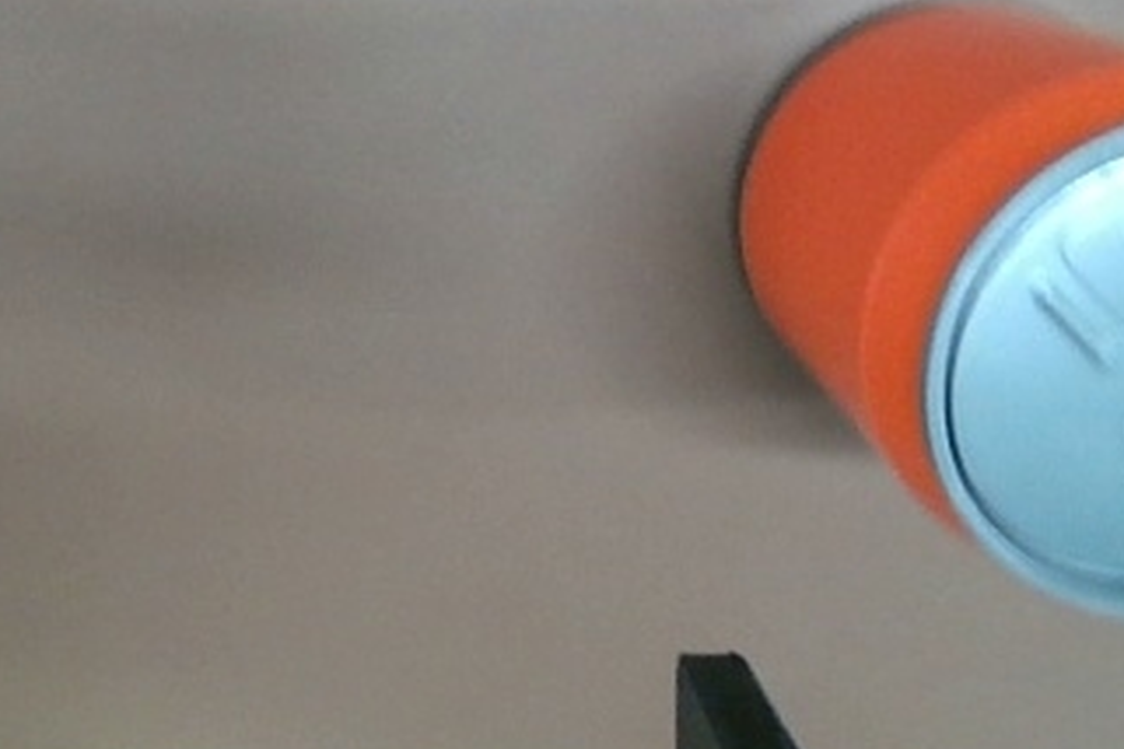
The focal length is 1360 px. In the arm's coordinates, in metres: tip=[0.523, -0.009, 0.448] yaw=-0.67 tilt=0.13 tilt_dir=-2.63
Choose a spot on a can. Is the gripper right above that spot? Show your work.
Can: pixel (1094, 323)
Spot straight below the gripper: (382, 85)
Offset right in the image ≈ 0.221 m
Offset up in the image ≈ -0.043 m
Image right, in the arm's axes = (cos(yaw), sin(yaw)) = (cos(-0.67), sin(-0.67)) = (0.784, -0.621)
Image up, in the arm's axes = (-sin(yaw), cos(yaw)) = (0.621, 0.784)
Move = offset right × image right + offset up × image up = 0.221 × (0.784, -0.621) + (-0.043) × (0.621, 0.784) = (0.147, -0.171) m
Target = tip + move = (0.523, -0.009) + (0.147, -0.171) = (0.670, -0.180) m
Distance to move = √(0.147² + (-0.171)²) = 0.225 m
Lined up (within 0.02 m)? 0.225 ≥ 0.02, so no
